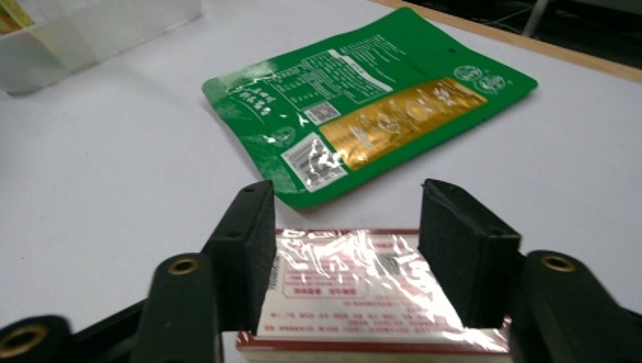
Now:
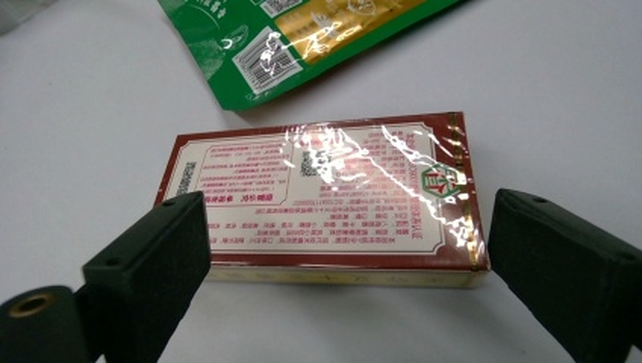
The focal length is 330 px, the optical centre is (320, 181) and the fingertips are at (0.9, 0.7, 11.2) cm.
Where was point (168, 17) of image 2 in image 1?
[212, 107]
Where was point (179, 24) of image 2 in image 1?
[224, 116]
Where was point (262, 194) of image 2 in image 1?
[346, 288]
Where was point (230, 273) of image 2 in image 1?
[318, 357]
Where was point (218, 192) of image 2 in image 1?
[307, 285]
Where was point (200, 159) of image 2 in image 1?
[283, 253]
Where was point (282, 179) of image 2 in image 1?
[361, 276]
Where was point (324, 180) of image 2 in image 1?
[397, 279]
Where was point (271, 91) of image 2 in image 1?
[323, 190]
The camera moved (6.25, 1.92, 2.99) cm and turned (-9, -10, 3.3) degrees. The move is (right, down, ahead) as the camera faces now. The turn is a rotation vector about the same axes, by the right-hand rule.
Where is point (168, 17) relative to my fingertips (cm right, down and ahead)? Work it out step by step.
In image 1: (212, 107)
Lens distortion: small
With the camera's turn undone = (212, 107) rotated by (9, 10, -3.3) degrees = (264, 59)
Parallax in x = 264 - 168 = 96 px
Pixels from centre = 264 - 320 = -56 px
Depth = (focal length * move right - pixels from centre * move ahead) / parallax = (330 * 6.25 - (-56) * 2.99) / 96 = (2062.5 - (-167.44)) / 96 = 2229.94 / 96 = 23.2 cm
Right of the camera = (x - centre x) * depth / focal length = (168 - 320) * 23.2 / 330 = -10.7 cm
Down from the camera = (y - centre y) * depth / focal length = (17 - 181) * 23.2 / 330 = -11.5 cm
Offset = (right, down, depth) - fingertips = (-10.7, -11.5, 23.2) - (0.9, 0.7, 11.2) = (-11.6, -12.2, 12.0) cm
If I closed now, would that point be between the fingertips? no
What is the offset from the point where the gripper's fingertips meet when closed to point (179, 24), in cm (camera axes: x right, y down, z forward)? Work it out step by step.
In image 1: (224, 116)
Lens distortion: small
With the camera's turn undone = (224, 116) rotated by (9, 10, -3.3) degrees = (276, 67)
Parallax in x = 276 - 179 = 97 px
Pixels from centre = 276 - 320 = -44 px
Depth = (focal length * move right - pixels from centre * move ahead) / parallax = (330 * 6.25 - (-44) * 2.99) / 97 = (2062.5 - (-131.56)) / 97 = 2194.06 / 97 = 22.6 cm
Right of the camera = (x - centre x) * depth / focal length = (179 - 320) * 22.6 / 330 = -9.7 cm
Down from the camera = (y - centre y) * depth / focal length = (24 - 181) * 22.6 / 330 = -10.8 cm
Offset = (right, down, depth) - fingertips = (-9.7, -10.8, 22.6) - (0.9, 0.7, 11.2) = (-10.6, -11.5, 11.4) cm
If I closed now, would that point be between the fingertips? no
